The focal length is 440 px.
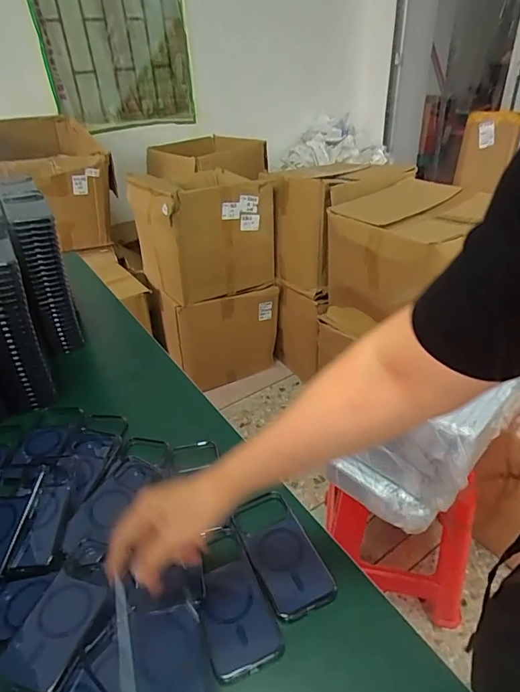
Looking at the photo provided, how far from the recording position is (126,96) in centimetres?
240.7

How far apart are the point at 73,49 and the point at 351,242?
76.36 inches

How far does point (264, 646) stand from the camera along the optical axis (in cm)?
45.1

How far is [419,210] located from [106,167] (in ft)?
4.383

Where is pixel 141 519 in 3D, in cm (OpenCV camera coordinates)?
(-11.2, 16.5, 42.1)

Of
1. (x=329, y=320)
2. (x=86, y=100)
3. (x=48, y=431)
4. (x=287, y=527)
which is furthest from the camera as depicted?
(x=86, y=100)

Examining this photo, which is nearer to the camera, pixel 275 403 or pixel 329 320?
pixel 329 320

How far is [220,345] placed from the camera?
6.311 feet

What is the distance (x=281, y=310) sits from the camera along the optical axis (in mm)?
1960

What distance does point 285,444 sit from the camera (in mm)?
397

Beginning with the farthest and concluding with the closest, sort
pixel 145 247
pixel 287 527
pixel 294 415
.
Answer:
pixel 145 247 → pixel 287 527 → pixel 294 415

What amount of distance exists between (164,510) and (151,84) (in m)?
2.633

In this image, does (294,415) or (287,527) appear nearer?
(294,415)

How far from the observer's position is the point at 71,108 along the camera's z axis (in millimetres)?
2229

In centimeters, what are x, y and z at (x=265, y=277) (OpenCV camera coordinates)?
(2.5, -29.6, 191.1)

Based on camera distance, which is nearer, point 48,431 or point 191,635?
point 191,635

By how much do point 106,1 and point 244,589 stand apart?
8.827ft

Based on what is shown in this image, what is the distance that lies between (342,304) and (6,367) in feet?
3.657

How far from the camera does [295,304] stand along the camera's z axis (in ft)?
6.395

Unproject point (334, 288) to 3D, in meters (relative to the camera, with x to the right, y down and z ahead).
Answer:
(0.261, -0.201, 1.554)

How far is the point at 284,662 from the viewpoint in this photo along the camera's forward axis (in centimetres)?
44.1

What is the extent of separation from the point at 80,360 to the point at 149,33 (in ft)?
7.337

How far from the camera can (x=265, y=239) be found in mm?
1844
